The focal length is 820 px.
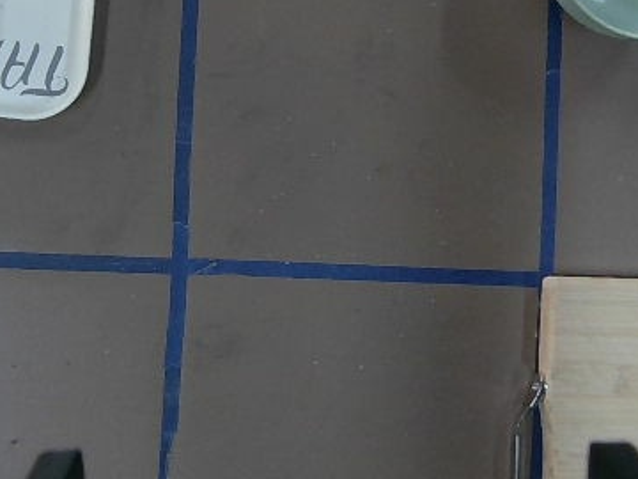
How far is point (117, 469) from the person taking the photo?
1.674 feet

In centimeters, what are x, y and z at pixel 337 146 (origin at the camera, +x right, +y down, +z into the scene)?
(1.2, -5.9, 51.9)

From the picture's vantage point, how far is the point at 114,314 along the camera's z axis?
0.503 meters

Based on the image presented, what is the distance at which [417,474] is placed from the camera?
542 mm

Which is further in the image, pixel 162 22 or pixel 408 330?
pixel 408 330

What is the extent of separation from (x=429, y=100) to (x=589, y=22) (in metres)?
0.105

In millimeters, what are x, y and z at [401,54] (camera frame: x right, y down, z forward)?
(53, -118, 522)

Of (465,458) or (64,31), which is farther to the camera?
(465,458)

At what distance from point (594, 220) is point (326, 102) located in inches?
7.57

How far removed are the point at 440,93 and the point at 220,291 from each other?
0.188 meters

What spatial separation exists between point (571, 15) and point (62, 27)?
1.027ft

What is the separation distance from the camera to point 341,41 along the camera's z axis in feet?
1.688

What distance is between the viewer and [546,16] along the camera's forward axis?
0.536 meters

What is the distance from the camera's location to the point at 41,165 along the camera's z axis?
48.9cm

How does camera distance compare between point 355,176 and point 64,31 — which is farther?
point 355,176

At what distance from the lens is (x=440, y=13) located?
52.4 centimetres

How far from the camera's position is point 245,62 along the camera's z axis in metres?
0.505

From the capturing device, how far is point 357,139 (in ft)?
1.708

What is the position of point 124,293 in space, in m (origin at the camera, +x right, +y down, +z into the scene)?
(-0.119, 0.033, 0.503)

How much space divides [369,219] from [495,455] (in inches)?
6.78

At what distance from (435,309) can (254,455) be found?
0.145 meters
